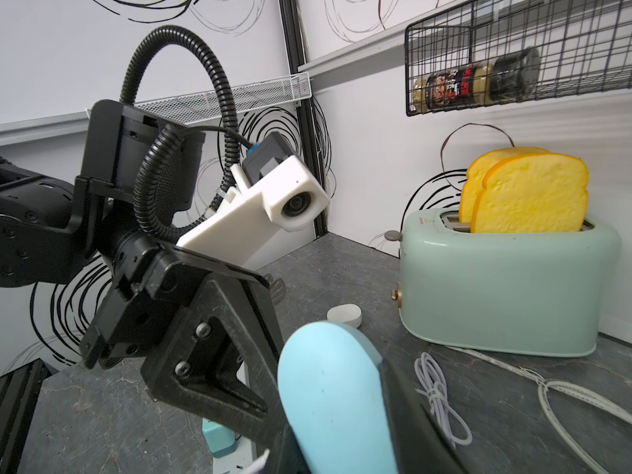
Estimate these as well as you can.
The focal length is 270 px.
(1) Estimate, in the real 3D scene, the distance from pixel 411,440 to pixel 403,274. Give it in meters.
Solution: I get 0.344 meters.
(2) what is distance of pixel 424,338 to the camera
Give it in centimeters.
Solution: That's 39.0 centimeters.
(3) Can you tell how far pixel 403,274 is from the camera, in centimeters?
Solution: Somewhere near 39.2 centimeters.
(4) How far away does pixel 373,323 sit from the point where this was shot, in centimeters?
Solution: It's about 44.3 centimeters away.
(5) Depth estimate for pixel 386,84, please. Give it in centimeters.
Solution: Its depth is about 54.8 centimeters.
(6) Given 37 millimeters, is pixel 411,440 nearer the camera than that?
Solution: No
